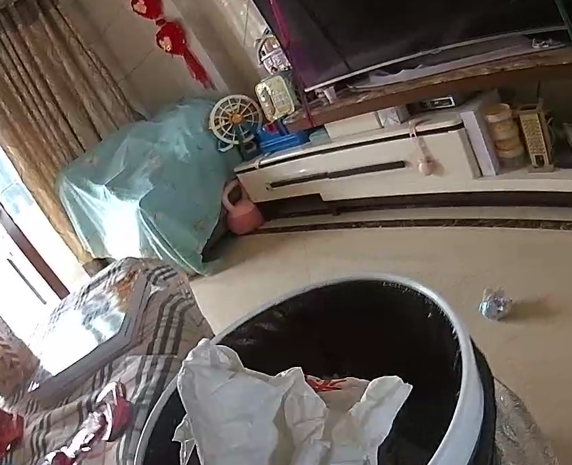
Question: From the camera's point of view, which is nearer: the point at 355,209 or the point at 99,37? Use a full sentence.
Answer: The point at 355,209 and the point at 99,37 differ in depth, and the closer of them is the point at 355,209.

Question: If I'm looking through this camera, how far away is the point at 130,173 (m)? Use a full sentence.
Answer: The point at 130,173 appears at a camera distance of 2.0 meters.

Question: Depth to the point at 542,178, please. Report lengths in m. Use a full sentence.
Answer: From the lens, the point at 542,178 is about 1.1 meters away.

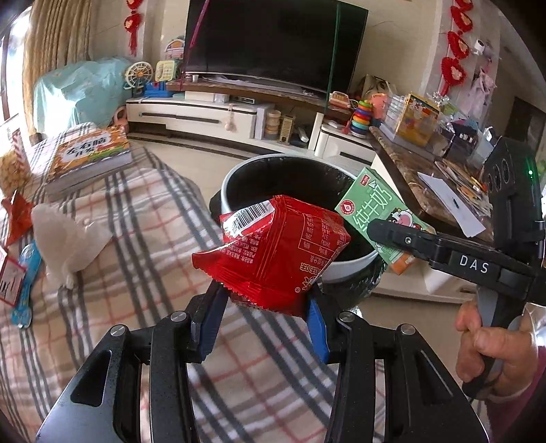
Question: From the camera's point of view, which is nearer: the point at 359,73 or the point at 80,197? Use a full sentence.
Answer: The point at 359,73 and the point at 80,197 differ in depth, and the closer of them is the point at 80,197.

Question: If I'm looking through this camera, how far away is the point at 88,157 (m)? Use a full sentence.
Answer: The point at 88,157 appears at a camera distance of 0.2 meters.

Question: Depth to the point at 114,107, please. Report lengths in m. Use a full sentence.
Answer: From the lens, the point at 114,107 is about 1.2 meters away.

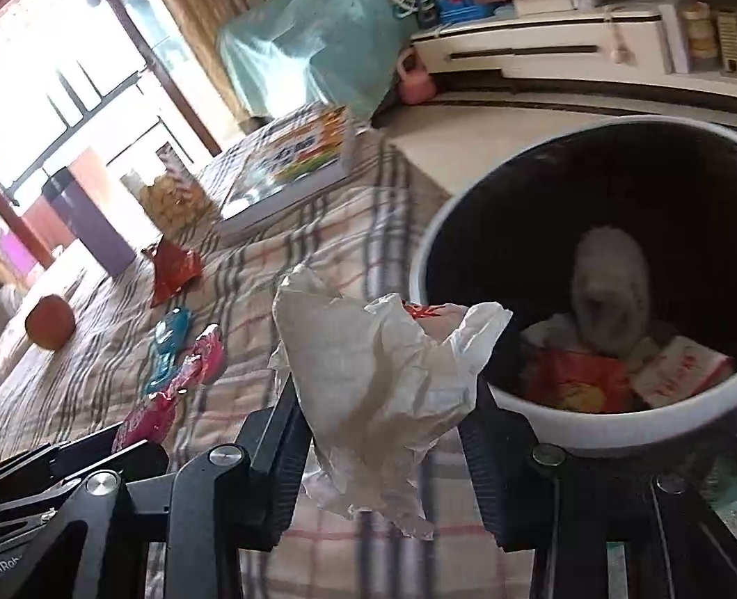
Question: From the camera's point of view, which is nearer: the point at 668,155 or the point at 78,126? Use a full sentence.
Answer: The point at 668,155 and the point at 78,126 differ in depth, and the closer of them is the point at 668,155.

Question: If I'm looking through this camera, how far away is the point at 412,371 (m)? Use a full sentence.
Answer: The point at 412,371 appears at a camera distance of 0.1 meters.

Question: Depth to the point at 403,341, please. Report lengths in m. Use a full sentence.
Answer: From the lens, the point at 403,341 is about 0.1 meters away.

